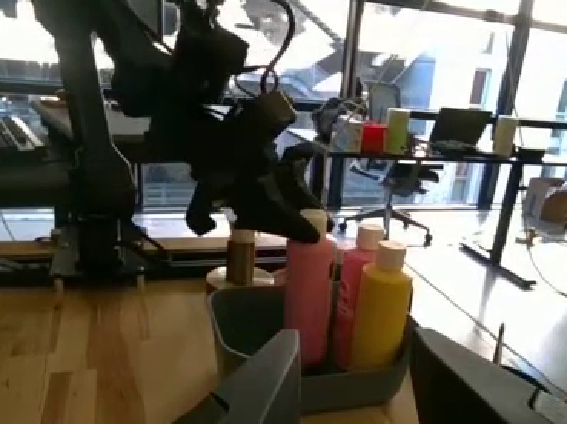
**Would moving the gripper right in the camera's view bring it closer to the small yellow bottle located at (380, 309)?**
yes

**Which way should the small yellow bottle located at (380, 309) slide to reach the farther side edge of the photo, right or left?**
left

